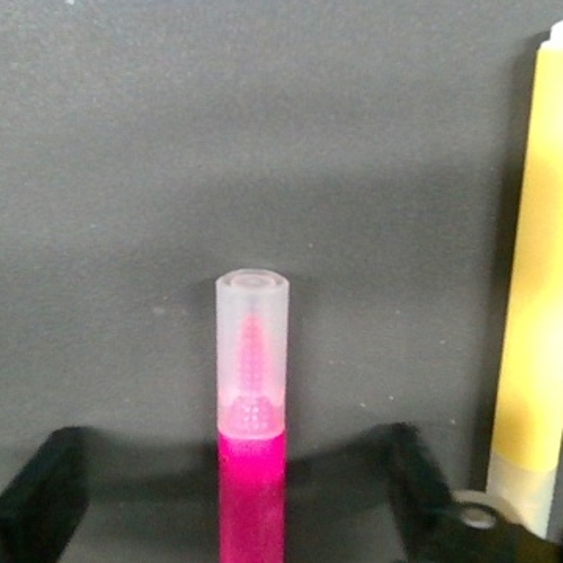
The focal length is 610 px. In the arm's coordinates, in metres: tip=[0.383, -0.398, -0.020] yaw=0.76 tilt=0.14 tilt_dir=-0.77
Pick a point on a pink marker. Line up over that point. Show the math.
Pink marker: pixel (250, 464)
Where the gripper would land: (237, 474)
Error right in the picture ≈ 0.004 m
Error up in the picture ≈ 0.019 m
Picture right, in the arm's axes = (cos(yaw), sin(yaw)) = (cos(0.76), sin(0.76)) = (0.725, 0.689)
Picture up, in the arm's axes = (-sin(yaw), cos(yaw)) = (-0.689, 0.725)
Move = error right × picture right + error up × picture up = 0.004 × (0.725, 0.689) + 0.019 × (-0.689, 0.725) = (-0.010, 0.017) m
Target = tip + move = (0.383, -0.398) + (-0.010, 0.017) = (0.373, -0.381) m
Distance to move = √((-0.010)² + 0.017²) = 0.01972 m
Already lined up (within 0.02 m)? 0.01972 < 0.02, so yes
